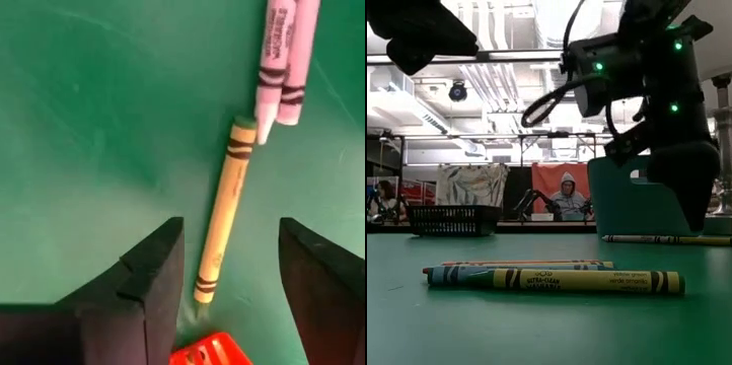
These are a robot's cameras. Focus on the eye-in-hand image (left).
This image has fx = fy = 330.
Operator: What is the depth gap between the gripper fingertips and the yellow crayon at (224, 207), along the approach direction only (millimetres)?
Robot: Roughly 19mm.
